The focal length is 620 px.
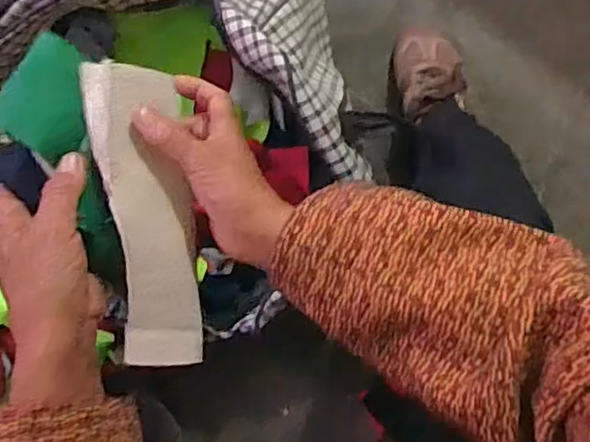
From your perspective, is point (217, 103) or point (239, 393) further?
point (239, 393)

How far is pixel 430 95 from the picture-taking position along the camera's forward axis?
0.778 metres

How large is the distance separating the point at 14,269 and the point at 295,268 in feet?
0.547

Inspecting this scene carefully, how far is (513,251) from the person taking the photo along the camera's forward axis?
0.407 m

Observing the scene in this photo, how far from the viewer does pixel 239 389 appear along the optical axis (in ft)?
2.938

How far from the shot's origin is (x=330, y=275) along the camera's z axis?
400 millimetres

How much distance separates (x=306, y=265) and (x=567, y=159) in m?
0.619

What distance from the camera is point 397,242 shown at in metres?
0.391

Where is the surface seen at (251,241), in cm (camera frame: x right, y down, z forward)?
(-2.7, 1.2, 41.2)

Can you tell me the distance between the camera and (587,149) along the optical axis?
87.5 centimetres

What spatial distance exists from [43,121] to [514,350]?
1.045 ft

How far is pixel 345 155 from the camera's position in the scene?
0.634 meters

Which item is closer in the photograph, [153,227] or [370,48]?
[153,227]

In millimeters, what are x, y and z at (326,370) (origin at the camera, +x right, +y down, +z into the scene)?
(46, 207, 902)

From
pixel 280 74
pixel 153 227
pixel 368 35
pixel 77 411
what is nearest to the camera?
pixel 77 411

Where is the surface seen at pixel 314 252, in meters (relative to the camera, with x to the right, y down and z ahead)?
(0.013, 0.019, 0.397)

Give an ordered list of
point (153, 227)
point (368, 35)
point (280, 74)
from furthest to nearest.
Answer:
point (368, 35), point (280, 74), point (153, 227)

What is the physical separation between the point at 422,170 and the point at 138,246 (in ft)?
1.183

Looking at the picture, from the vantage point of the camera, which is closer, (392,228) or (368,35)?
(392,228)

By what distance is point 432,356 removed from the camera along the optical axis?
39.8cm

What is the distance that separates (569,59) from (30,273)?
0.774m

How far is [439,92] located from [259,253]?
1.503 feet

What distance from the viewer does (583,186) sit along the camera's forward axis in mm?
880
